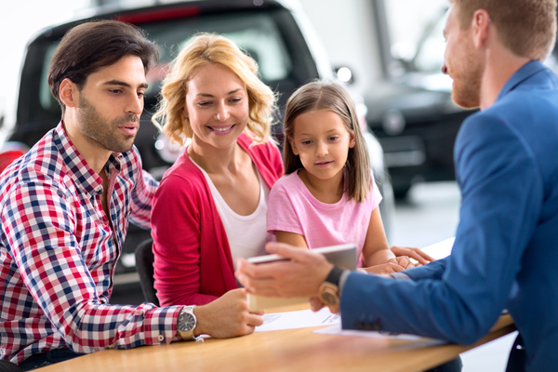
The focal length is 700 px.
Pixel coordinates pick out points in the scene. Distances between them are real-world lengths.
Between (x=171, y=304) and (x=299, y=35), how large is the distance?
6.04 ft

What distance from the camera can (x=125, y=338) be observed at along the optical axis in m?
1.73

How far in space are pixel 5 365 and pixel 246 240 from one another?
0.83 metres

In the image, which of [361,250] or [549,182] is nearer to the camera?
[549,182]

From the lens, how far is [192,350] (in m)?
1.64

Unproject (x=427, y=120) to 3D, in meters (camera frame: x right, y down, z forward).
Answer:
(1.45, -0.64, 6.80)

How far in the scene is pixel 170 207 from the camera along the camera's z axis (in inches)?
84.6

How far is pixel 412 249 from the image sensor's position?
2090mm

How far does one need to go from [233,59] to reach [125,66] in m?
0.35

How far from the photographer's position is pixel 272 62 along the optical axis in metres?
3.66

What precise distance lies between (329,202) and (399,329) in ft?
3.11

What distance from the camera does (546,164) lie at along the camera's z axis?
53.5 inches

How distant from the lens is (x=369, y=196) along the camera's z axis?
239cm

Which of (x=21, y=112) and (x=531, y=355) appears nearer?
(x=531, y=355)

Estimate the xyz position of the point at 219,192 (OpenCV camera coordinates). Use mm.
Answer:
(-194, 23, 2267)

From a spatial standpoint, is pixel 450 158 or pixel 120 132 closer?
pixel 120 132

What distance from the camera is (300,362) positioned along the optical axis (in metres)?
1.42

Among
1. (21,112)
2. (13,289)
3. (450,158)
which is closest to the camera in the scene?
(13,289)

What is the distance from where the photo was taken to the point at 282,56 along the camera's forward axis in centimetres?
362

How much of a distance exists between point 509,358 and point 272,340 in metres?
0.54

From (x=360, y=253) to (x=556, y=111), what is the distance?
0.99 m

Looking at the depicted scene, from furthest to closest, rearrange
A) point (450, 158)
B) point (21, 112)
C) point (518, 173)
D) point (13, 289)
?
point (450, 158), point (21, 112), point (13, 289), point (518, 173)

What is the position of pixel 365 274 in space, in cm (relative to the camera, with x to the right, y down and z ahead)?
(18, 18, 145)
